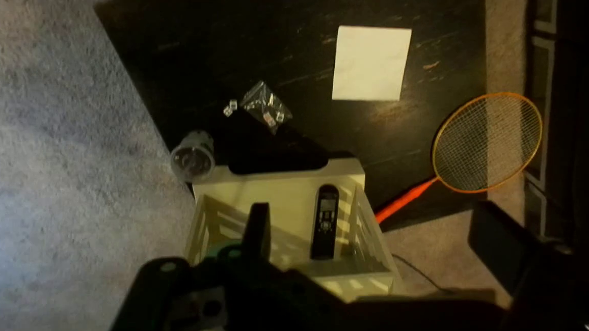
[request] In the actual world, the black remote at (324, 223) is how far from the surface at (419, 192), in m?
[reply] approximately 0.303 metres
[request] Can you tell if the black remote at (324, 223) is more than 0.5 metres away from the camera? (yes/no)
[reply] yes
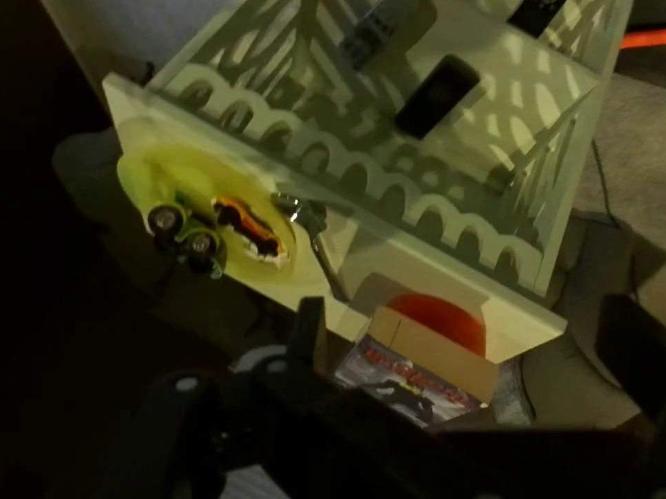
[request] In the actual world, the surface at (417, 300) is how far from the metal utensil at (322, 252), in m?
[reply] approximately 0.100 metres
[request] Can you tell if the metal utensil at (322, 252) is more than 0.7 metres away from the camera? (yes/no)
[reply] no
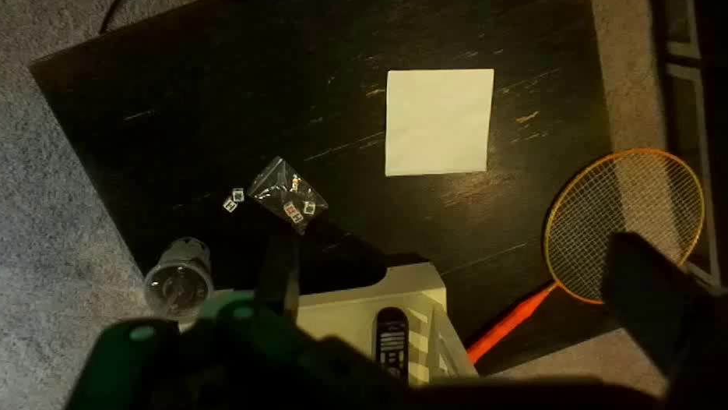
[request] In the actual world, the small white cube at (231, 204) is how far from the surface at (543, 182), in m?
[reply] approximately 0.508 metres
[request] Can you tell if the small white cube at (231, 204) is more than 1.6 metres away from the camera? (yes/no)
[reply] no
